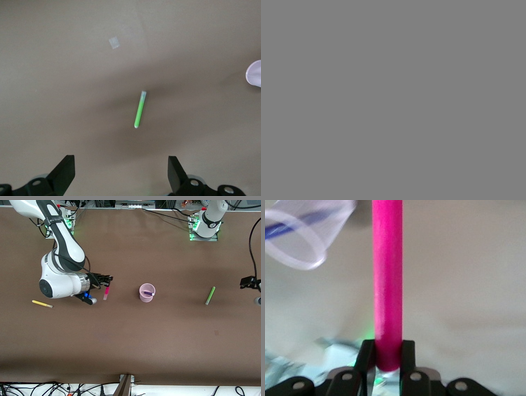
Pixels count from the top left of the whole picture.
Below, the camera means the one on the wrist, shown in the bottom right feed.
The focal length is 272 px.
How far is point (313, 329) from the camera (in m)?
0.81
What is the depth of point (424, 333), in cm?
59.6
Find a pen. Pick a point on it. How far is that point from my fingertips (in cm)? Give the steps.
Where the fingertips would meet: at (390, 357), depth ≈ 16.4 cm
Pen: at (388, 264), depth ≈ 13.4 cm
Ahead = object depth − fingertip depth = 13.4 − 16.4 = -3.0 cm
Right of the fingertips ≈ 0.1 cm
Down from the fingertips ≈ -5.7 cm
Distance = √(ahead² + right² + down²) = √((-3.0)² + 0.1² + (-5.7)²) = 6.4 cm
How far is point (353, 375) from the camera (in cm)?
11.7
